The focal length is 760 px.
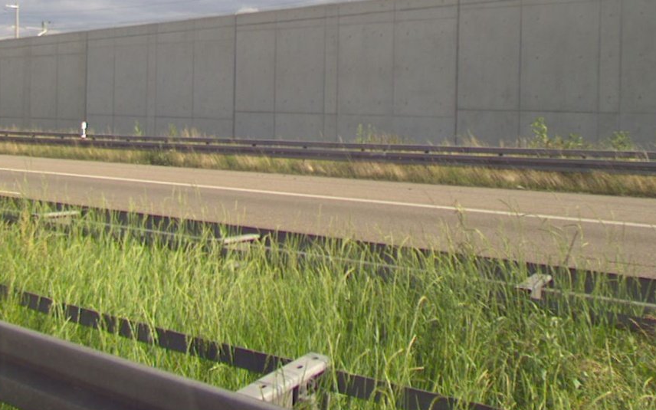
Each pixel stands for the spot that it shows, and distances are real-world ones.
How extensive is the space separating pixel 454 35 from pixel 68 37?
21.4m

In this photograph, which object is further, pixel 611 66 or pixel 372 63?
pixel 372 63

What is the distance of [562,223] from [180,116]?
23889 mm

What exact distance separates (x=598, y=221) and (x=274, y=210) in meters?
5.18

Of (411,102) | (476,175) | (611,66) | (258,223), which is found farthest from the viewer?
(411,102)

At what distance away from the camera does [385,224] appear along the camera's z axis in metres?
11.6

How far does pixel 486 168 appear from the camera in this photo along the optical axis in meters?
19.4

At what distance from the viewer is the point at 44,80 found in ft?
128

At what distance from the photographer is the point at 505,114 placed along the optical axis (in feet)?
82.9

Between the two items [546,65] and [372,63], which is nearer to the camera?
[546,65]

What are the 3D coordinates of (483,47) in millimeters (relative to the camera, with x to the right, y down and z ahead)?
(5108, -5088, 25463)

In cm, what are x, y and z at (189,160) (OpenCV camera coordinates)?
(-457, -139, 2490)

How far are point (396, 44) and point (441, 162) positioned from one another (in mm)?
8458

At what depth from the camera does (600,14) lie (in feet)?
76.6

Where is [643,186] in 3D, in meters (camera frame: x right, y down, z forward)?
(6.73, -0.45, 17.30)

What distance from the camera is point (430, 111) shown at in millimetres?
26734

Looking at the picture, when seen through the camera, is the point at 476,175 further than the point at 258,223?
Yes

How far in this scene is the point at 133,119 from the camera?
1388 inches

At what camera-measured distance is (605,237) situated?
35.5 feet

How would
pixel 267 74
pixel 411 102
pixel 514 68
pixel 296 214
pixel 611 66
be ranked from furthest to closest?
pixel 267 74
pixel 411 102
pixel 514 68
pixel 611 66
pixel 296 214

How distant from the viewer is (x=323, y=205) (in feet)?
46.4

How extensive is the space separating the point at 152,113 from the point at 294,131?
817cm

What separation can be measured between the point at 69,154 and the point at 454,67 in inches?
579
